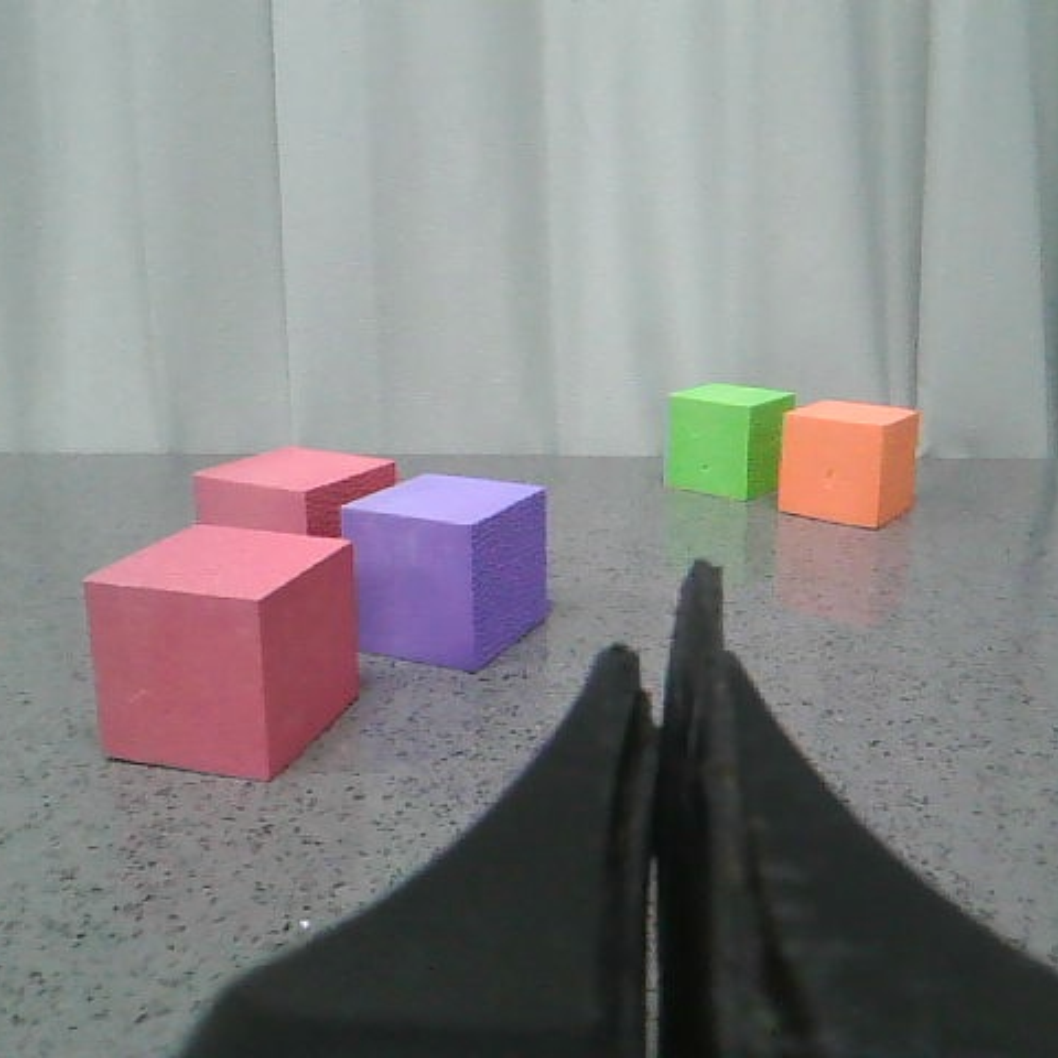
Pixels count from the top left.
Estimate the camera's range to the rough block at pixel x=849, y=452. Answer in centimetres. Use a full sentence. The photo places the rough block at pixel x=849, y=452 at a depth of 60.9 centimetres.
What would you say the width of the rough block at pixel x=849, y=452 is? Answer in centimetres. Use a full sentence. The physical width of the rough block at pixel x=849, y=452 comes out to 7.7 centimetres.
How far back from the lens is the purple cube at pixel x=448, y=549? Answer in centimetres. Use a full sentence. The estimated depth of the purple cube at pixel x=448, y=549 from the camera is 40.9 centimetres.
